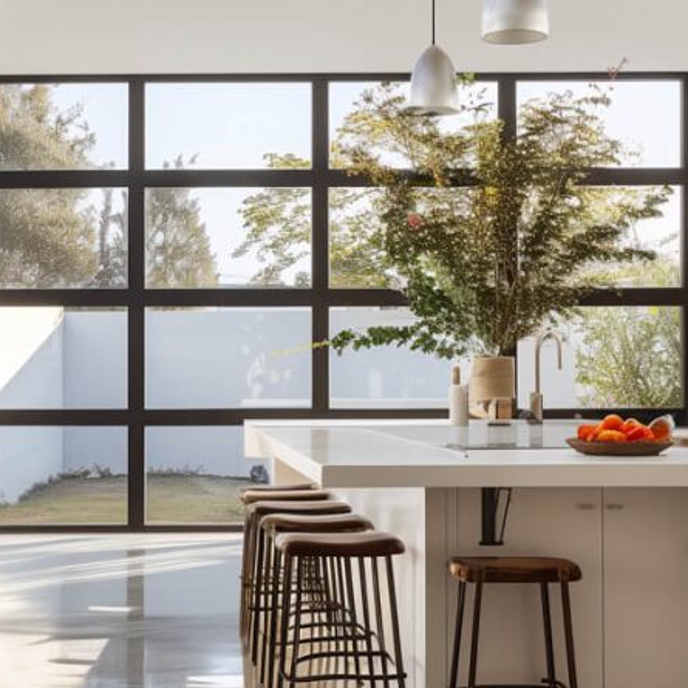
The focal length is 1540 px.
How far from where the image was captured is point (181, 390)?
32.2 feet

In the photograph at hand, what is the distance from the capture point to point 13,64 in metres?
9.62

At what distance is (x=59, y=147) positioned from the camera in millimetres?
9714

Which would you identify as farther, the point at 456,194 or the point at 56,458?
the point at 56,458

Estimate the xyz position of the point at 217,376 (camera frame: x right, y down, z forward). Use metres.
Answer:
(-0.81, 0.20, 9.81)

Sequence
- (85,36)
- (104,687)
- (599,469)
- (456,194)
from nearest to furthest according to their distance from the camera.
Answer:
(599,469), (104,687), (456,194), (85,36)

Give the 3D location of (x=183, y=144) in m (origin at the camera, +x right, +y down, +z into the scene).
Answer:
(-1.03, -1.27, 9.77)

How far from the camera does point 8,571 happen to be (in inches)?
320

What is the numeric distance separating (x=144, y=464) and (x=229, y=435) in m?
0.57

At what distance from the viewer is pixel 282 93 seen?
9816 millimetres

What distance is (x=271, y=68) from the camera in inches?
384

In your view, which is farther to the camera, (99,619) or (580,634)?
(99,619)

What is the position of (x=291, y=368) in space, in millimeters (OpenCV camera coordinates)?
(-338, 155, 9872)

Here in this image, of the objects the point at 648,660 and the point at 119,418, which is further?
the point at 119,418

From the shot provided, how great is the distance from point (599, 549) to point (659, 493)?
245 millimetres

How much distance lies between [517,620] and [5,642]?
2479mm

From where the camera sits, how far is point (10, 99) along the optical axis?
9.67 metres

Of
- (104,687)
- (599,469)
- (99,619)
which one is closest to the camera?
(599,469)

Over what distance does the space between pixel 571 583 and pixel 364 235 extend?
5379mm

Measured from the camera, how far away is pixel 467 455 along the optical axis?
4631 mm

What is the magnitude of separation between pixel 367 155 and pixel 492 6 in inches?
170

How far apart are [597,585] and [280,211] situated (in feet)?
18.1

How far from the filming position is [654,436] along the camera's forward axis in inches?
185
